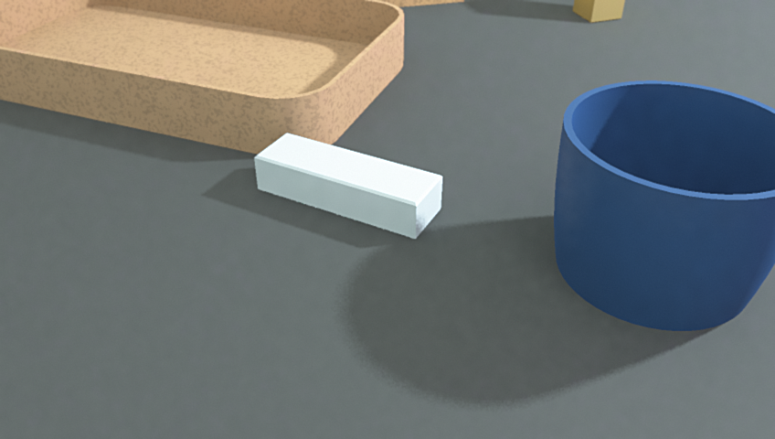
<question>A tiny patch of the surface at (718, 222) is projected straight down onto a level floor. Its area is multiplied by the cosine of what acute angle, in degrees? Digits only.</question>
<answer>89</answer>
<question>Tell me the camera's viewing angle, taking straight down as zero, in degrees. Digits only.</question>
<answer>55</answer>
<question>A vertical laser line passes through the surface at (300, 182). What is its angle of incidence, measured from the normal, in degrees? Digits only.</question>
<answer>90</answer>
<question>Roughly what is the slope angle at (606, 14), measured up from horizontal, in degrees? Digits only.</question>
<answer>90</answer>
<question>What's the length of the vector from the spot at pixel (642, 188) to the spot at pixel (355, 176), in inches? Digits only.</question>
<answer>3.8</answer>
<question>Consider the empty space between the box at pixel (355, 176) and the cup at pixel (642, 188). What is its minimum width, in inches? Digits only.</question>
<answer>1.5</answer>
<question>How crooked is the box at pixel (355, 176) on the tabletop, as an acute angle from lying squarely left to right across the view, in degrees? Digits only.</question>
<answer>28</answer>
